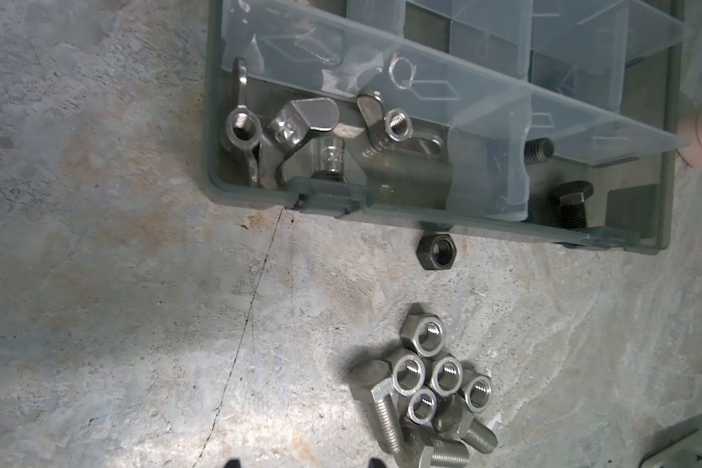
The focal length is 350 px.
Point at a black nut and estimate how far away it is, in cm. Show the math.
Position in the image: (437, 247)
Edge pixels: (416, 252), (456, 252)
Size in the image = 456 - 416 = 40 px
Actual size ~ 2.5 cm
Distance = focal length * actual size / size in the image = 350 * 2.5 / 40 = 21.9 cm
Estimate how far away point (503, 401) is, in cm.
25.0
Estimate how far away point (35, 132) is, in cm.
15.1
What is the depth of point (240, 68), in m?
0.15
